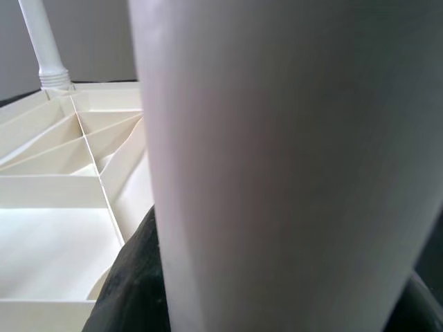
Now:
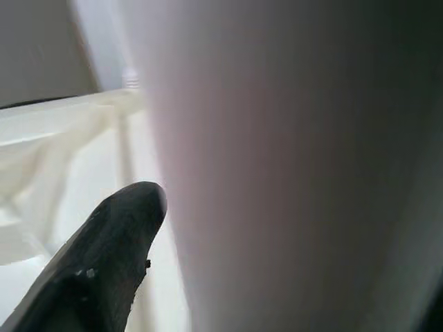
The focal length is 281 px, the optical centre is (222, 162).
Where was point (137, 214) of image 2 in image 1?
on the gripper
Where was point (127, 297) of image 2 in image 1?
on the gripper
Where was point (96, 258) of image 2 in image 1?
on the gripper
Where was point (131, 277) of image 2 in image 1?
on the gripper
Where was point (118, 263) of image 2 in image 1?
on the gripper
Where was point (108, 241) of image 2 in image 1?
on the gripper
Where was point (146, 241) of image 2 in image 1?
on the gripper
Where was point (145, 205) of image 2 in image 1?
on the gripper
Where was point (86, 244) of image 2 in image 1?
on the gripper
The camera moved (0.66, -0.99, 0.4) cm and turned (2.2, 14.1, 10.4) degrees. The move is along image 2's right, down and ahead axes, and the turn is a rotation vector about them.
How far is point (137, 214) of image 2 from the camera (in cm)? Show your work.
In image 1: it moves with the camera, so can't triangulate
Estimated depth ≈ 7.5 cm
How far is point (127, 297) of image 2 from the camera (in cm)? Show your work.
In image 1: it moves with the camera, so can't triangulate
Estimated depth ≈ 7.2 cm
